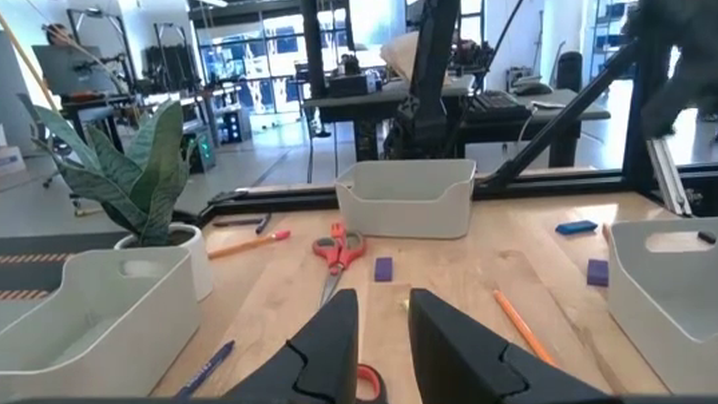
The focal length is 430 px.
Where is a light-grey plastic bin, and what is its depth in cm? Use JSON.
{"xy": [396, 212], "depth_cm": 58.1}
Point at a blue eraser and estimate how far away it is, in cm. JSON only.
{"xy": [579, 226], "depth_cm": 57.6}
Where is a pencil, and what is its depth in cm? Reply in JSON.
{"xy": [506, 305], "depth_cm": 41.9}
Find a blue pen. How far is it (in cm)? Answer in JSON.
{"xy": [217, 359], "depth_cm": 38.8}
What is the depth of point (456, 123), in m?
1.083
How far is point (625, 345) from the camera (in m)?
0.353
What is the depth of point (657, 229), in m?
0.388
